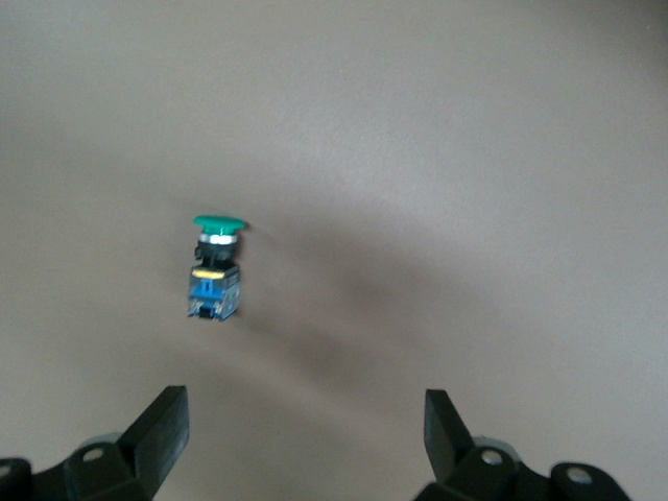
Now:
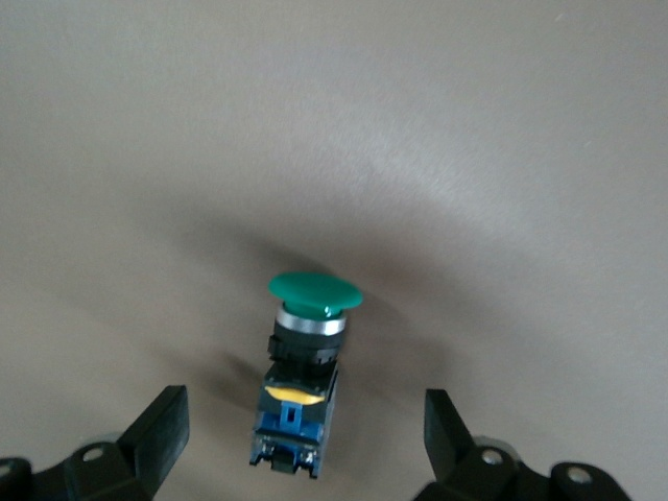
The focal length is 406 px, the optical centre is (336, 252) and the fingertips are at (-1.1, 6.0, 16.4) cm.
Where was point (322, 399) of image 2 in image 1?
[222, 276]
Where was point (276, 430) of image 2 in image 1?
[199, 296]
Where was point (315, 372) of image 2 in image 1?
[221, 265]
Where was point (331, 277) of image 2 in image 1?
[229, 216]
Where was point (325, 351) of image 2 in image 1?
[223, 253]
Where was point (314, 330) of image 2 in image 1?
[217, 242]
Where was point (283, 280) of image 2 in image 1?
[200, 217]
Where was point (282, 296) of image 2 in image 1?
[199, 224]
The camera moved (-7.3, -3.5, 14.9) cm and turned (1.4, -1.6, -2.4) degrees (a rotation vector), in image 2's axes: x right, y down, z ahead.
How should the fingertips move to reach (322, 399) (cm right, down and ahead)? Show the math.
In image 1: (222, 276)
Lens distortion: small
Corrected for the turn = (222, 276) rotated by (-1.4, 1.6, 2.4) degrees = (233, 281)
Shift in y = 281 − 399 = -118 px
Pixels from centre = 281 − 252 = 29 px
Depth = (focal length × move down − pixels from centre × move ahead) / shift = (406 × (-3.5) − 29 × 14.9) / (-118) = (-1421 − 432.1) / (-118) = -1853.1 / (-118) = 15.7 cm
Right of the camera = (x − centre x) × depth / focal length = (322 − 336) × 15.7 / 406 = -0.5 cm
Down from the camera = (y − centre y) × depth / focal length = (399 − 252) × 15.7 / 406 = 5.7 cm
From the fingertips = (right, down, depth) − fingertips = (-0.5, 5.7, 15.7) − (-1.1, 6.0, 16.4) = (0.6, -0.3, -0.7) cm
Between the fingers? yes
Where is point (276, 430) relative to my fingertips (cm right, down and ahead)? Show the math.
In image 1: (199, 296)
Lens distortion: small
Corrected for the turn = (199, 296) rotated by (-1.4, 1.6, 2.4) degrees = (209, 300)
Shift in y = 300 − 430 = -130 px
Pixels from centre = 300 − 252 = 48 px
Depth = (focal length × move down − pixels from centre × move ahead) / shift = (406 × (-3.5) − 48 × 14.9) / (-130) = (-1421 − 715.2) / (-130) = -2136.2 / (-130) = 16.4 cm
Right of the camera = (x − centre x) × depth / focal length = (276 − 336) × 16.4 / 406 = -2.4 cm
Down from the camera = (y − centre y) × depth / focal length = (430 − 252) × 16.4 / 406 = 7.2 cm
From the fingertips = (right, down, depth) − fingertips = (-2.4, 7.2, 16.4) − (-1.1, 6.0, 16.4) = (-1.3, 1.2, 0.0) cm
Between the fingers? maybe
